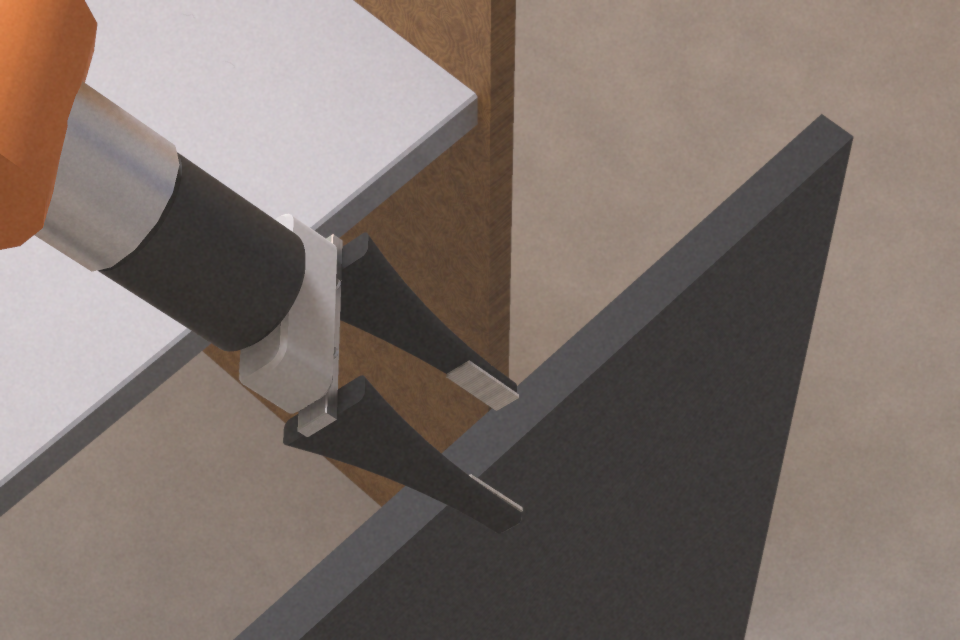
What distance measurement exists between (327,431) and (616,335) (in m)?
0.246

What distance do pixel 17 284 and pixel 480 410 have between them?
1.475 feet

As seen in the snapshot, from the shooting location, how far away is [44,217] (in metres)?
0.783

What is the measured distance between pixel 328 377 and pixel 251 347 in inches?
1.19

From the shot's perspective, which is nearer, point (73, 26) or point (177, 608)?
point (73, 26)

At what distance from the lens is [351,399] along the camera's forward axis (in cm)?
86.0

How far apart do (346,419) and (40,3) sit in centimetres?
18.9

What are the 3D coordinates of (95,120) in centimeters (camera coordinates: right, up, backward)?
(-13.0, 6.7, -80.0)

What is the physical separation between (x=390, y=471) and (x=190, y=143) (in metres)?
0.486

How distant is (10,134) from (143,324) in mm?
514

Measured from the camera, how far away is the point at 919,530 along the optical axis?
191.6 centimetres

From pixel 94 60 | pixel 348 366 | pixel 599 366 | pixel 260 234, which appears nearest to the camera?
pixel 260 234

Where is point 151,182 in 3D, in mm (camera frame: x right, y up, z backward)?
(-113, 47, -811)

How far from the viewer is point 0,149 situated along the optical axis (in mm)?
754

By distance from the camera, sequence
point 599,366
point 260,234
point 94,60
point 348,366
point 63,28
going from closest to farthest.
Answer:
point 63,28 → point 260,234 → point 599,366 → point 94,60 → point 348,366

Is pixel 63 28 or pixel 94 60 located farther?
pixel 94 60

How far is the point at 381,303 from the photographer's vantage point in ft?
3.028

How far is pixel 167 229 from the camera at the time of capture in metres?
0.819

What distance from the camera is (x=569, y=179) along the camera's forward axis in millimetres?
2108

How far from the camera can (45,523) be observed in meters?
1.920

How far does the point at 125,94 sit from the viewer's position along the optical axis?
1354 millimetres

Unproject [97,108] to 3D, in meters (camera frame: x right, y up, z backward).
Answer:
(-0.130, 0.072, -0.803)

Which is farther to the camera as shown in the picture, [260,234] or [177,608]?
[177,608]
